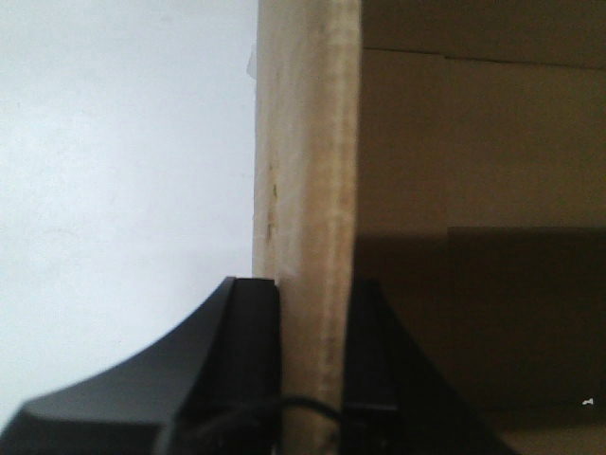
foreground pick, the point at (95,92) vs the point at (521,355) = point at (521,355)
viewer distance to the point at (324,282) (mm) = 73
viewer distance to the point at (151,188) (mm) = 404
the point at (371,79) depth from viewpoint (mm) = 353
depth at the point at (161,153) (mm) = 410
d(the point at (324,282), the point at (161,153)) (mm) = 361
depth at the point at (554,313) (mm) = 357
